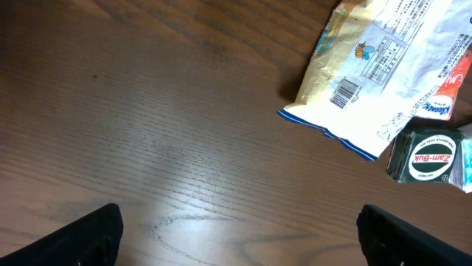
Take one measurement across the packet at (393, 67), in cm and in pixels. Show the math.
True size: about 11.1 cm
Edges: (324, 30), (436, 91)
Size in the image = sqrt((436 - 324)^2 + (91 - 30)^2) = 128 px
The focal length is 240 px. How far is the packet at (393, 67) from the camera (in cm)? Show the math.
Distance = focal length * true size / size in the image = 240 * 11.1 / 128 = 20.8 cm
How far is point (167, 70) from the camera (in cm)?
23.3
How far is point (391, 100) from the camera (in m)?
0.209
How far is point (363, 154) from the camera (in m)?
0.250
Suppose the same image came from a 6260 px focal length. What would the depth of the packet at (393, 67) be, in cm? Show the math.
Distance = focal length * true size / size in the image = 6260 * 11.1 / 128 = 542.9 cm
